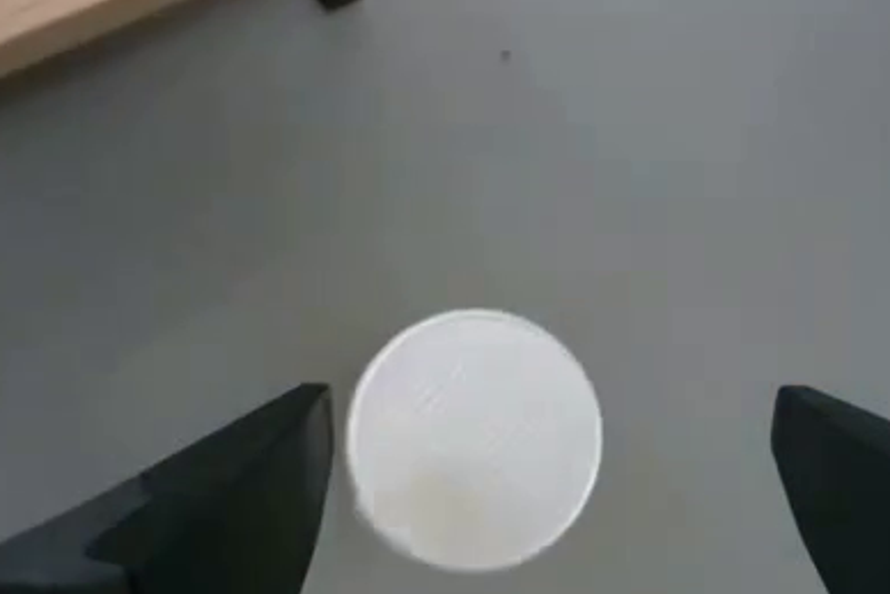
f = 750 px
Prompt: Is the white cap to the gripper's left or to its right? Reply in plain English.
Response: To center on the white cap, the arm must translate left.

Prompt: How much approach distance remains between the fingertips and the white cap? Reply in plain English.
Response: Along where the gripper points, the separation between its tips and the white cap is 0.8 inches.

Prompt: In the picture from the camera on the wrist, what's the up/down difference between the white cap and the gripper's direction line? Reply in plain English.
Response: The up/down offset of the white cap from the tool axis, in the end effector's frame, is 0.6 inches down.

